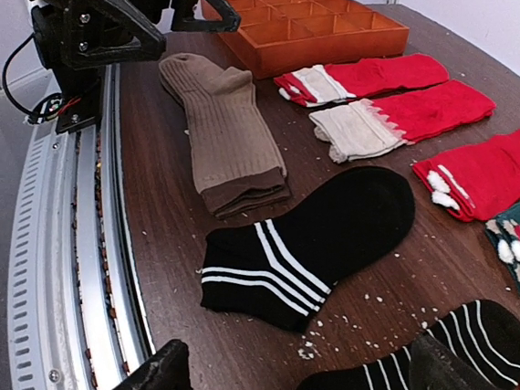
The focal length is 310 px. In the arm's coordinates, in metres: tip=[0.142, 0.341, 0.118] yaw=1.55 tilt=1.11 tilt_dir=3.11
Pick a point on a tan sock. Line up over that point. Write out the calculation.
Tan sock: at (226, 131)
Where the gripper would land: (296, 384)
Offset right in the image ~ -0.073 m
Offset up in the image ~ 0.239 m
Image right, in the arm's axes = (cos(yaw), sin(yaw)) = (cos(1.55), sin(1.55)) = (0.021, 1.000)
Image up, in the arm's axes = (-sin(yaw), cos(yaw)) = (-1.000, 0.021)
Move = offset right * image right + offset up * image up = -0.073 * (0.021, 1.000) + 0.239 * (-1.000, 0.021) = (-0.241, -0.068) m
New position = tip + move = (0.142, 0.341) + (-0.241, -0.068) = (-0.099, 0.273) m
Distance to move = sqrt((-0.241)**2 + (-0.068)**2) = 0.250 m
Lined up before moving (within 0.02 m)? 0.250 >= 0.02, so no
